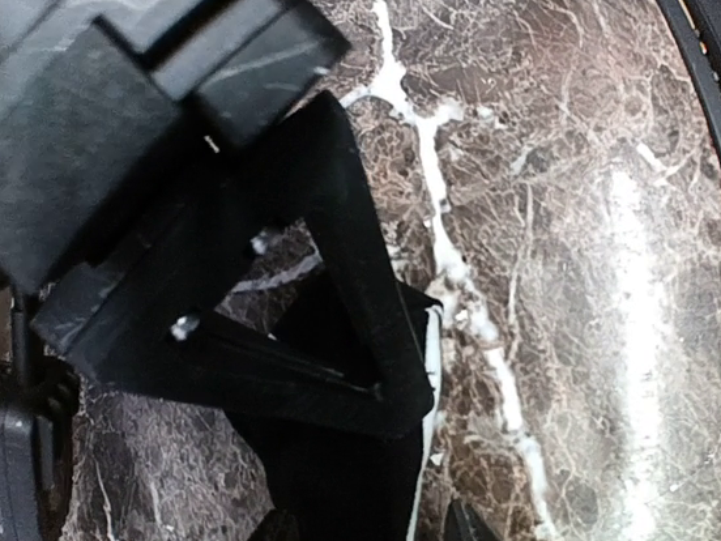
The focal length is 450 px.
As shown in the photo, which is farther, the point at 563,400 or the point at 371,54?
the point at 371,54

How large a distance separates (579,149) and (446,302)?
0.215 ft

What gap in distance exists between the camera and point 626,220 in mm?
118

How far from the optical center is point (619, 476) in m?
0.102

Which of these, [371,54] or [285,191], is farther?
[371,54]

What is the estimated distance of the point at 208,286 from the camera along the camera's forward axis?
0.072 metres

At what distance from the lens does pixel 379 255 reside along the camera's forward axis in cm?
8.9

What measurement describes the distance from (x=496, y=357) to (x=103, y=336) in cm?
10.0

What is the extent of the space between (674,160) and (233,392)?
0.143 m

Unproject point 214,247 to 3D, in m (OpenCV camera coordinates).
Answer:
(-0.023, -0.004, 0.070)

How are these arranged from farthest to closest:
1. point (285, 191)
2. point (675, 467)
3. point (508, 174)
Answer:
point (508, 174)
point (675, 467)
point (285, 191)

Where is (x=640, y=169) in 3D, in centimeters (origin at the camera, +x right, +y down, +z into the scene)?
(8.8, -3.3, 12.0)

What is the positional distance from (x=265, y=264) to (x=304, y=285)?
0.69 inches

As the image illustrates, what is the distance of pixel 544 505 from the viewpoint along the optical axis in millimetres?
107

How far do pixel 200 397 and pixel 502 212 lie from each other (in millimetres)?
99

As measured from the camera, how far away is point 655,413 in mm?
103

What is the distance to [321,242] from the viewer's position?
0.085 metres

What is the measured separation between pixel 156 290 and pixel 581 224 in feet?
0.376

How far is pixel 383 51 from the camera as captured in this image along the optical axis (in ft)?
0.527

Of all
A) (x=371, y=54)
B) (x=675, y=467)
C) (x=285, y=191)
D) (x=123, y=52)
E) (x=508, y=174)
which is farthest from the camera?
(x=371, y=54)

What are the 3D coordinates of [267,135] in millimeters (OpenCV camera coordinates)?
(-15, -21, 67)

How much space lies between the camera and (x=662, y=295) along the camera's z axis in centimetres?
11.0

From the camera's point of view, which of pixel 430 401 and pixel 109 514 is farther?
pixel 109 514
